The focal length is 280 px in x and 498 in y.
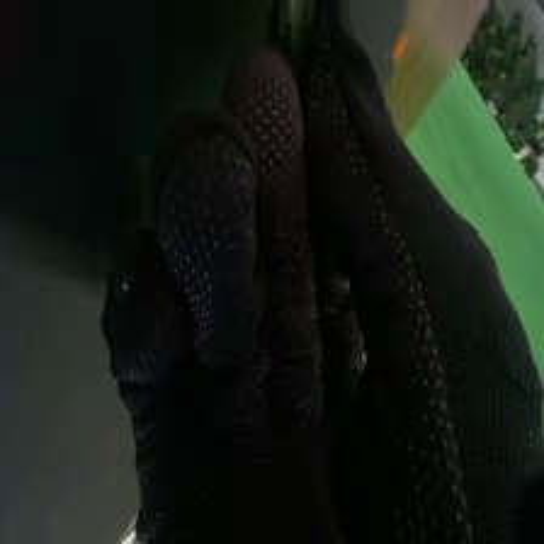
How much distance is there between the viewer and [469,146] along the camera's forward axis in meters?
1.17

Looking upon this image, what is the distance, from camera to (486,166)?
115.8cm

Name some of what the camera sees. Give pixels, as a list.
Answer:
- stem [295, 18]

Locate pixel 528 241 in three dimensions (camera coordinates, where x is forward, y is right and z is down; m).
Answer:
(1.101, 1.026, -0.065)

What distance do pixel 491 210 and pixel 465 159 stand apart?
15.9 cm

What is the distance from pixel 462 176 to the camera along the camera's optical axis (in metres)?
1.16

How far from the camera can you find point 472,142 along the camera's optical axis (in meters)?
1.17

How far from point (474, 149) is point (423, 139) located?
0.21m

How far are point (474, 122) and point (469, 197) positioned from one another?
19.2cm

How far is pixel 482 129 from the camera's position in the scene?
46.08 inches

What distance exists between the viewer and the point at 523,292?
1074mm

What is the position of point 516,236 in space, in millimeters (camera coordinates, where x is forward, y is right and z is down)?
(1110, 985, -77)

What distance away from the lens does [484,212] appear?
44.75 inches

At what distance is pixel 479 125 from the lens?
117.2 cm
